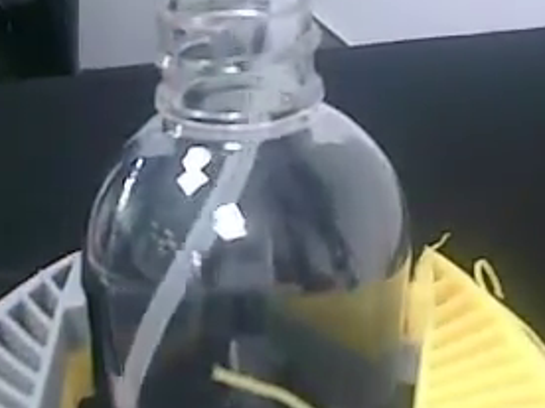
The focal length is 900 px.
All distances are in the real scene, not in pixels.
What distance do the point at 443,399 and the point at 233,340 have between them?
0.025 meters

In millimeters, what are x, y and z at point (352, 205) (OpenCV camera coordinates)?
(10, 0, 109)

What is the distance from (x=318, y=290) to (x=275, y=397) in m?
0.015

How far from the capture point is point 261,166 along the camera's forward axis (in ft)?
0.347

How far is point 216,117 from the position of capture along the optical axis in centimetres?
10.5

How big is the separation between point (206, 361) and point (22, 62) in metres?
1.693

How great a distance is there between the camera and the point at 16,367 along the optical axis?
10.2 cm

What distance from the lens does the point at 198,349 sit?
11.1cm

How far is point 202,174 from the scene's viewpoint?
10.7cm

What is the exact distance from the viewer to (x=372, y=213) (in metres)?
0.112

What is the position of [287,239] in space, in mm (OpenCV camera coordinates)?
(2, 4, 106)

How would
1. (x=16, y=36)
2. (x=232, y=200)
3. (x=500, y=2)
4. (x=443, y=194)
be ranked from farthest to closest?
1. (x=16, y=36)
2. (x=500, y=2)
3. (x=443, y=194)
4. (x=232, y=200)

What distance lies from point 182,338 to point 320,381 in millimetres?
18

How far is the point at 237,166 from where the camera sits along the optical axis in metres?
0.106

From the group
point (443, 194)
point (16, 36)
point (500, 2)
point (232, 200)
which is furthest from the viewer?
point (16, 36)

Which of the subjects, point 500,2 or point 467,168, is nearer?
point 467,168

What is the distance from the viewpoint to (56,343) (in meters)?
0.107

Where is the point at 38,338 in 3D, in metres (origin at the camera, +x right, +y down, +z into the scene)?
(-0.029, 0.017, 0.111)

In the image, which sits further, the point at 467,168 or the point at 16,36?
the point at 16,36

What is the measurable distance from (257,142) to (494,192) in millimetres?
370

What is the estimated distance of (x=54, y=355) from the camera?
0.346ft

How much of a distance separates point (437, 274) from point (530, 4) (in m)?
0.903
